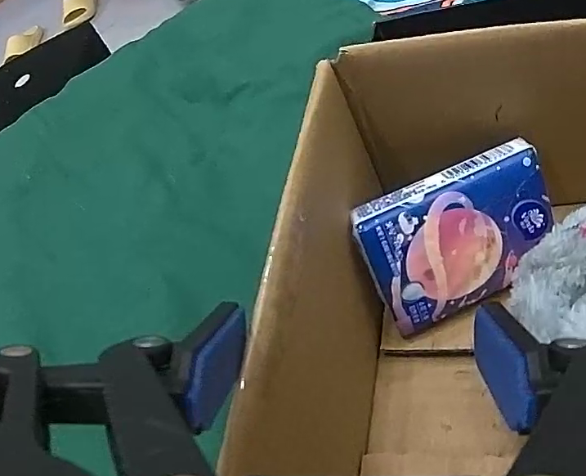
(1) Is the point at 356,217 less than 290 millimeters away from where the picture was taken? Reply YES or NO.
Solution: YES
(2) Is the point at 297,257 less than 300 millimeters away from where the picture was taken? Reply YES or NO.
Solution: YES
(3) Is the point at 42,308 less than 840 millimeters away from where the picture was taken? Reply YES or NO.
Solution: YES
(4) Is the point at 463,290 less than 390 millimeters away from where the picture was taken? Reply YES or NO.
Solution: YES
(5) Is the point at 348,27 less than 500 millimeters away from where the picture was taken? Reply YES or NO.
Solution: YES
